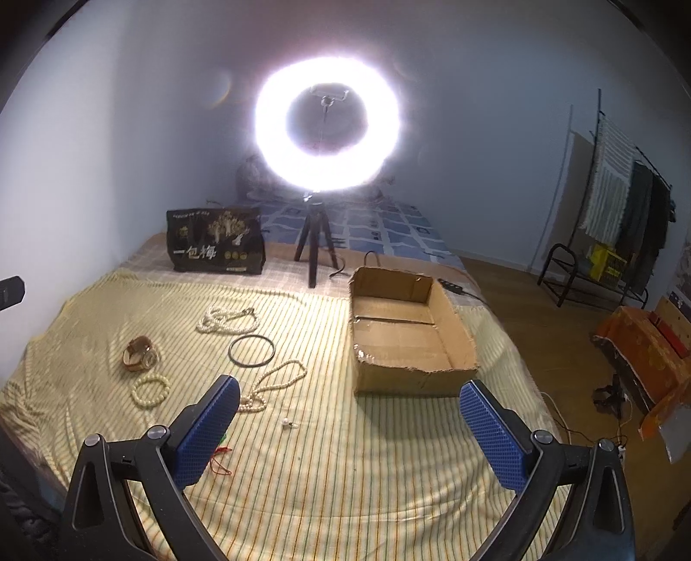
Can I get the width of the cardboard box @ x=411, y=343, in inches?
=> around 7.4 inches
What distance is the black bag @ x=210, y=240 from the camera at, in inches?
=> around 20.8 inches
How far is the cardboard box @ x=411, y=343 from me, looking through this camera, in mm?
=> around 431 millimetres
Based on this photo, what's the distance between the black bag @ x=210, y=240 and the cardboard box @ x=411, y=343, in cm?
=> around 47.2 centimetres
